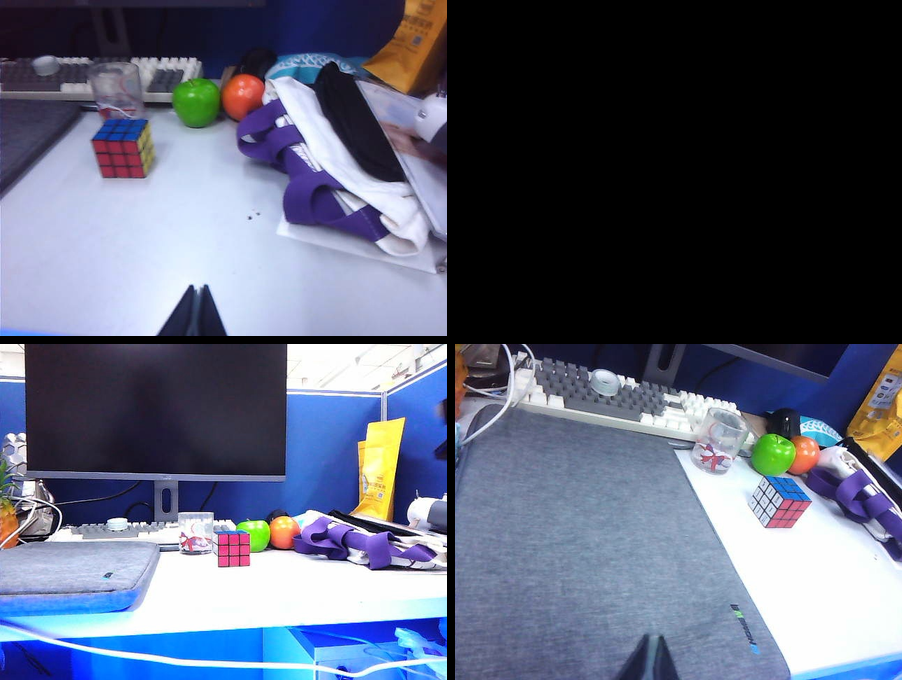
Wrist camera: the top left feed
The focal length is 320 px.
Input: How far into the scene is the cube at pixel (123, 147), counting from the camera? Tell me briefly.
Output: The z-distance from the camera to the cube at pixel (123, 147) is 38.8 cm.
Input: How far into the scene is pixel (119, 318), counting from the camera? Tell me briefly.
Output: The z-distance from the camera to pixel (119, 318) is 25.7 cm.
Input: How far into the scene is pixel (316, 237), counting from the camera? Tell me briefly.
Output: The z-distance from the camera to pixel (316, 237) is 32.4 cm.
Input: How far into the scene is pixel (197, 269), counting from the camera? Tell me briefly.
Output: The z-distance from the camera to pixel (197, 269) is 29.5 cm.
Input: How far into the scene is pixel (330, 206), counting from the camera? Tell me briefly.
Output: The z-distance from the camera to pixel (330, 206) is 31.1 cm.
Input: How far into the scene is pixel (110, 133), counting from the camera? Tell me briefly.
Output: The z-distance from the camera to pixel (110, 133) is 39.7 cm.
